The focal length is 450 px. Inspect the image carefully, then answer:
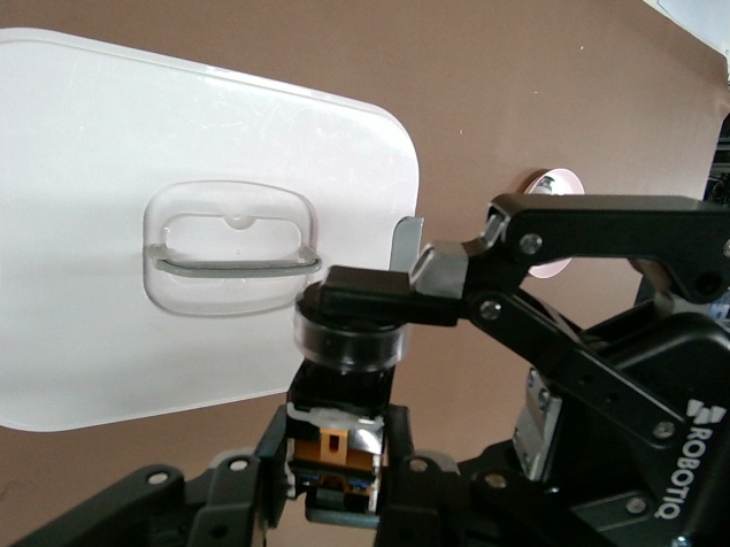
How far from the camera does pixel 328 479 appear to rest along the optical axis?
138 mm

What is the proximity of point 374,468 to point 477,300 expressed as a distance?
6.0cm

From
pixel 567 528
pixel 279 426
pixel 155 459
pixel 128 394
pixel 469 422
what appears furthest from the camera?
pixel 469 422

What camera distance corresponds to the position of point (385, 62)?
0.540 m

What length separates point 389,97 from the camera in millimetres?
552

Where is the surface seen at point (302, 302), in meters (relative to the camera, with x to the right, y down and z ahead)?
(-0.017, 0.008, 0.125)

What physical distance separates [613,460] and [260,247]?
26.9cm

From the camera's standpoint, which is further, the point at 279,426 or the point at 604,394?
the point at 279,426

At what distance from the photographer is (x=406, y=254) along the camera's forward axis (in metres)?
0.420

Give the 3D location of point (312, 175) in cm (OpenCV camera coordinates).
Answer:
(-4.2, -7.7, 35.1)

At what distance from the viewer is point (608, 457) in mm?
129

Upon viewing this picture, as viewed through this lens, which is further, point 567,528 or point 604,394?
point 604,394

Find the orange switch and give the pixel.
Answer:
(333, 447)

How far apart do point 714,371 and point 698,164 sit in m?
1.227

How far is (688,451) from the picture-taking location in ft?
0.418

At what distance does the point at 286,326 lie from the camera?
0.364 meters

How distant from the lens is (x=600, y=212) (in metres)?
0.111

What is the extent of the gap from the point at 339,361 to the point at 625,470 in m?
0.091
